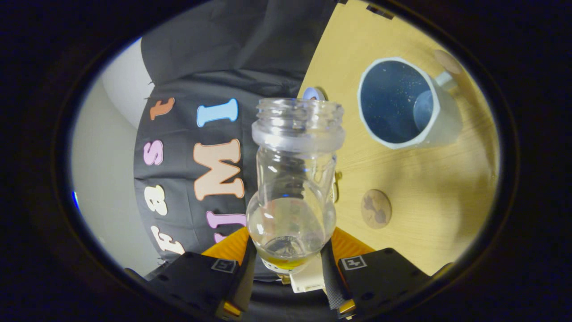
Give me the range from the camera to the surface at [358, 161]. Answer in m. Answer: Looks like 0.297 metres.
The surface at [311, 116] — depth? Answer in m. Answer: The depth is 0.060 metres.
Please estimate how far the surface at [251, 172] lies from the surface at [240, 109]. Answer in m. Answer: Close to 0.454 metres.
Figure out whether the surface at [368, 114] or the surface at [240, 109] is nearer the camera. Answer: The nearer one is the surface at [368, 114].
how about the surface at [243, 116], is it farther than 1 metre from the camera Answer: no
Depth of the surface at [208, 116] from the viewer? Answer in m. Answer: It's roughly 0.789 metres from the lens.
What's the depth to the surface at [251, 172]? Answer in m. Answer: 0.782 metres, roughly.
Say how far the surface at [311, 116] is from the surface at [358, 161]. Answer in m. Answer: roughly 0.276 metres
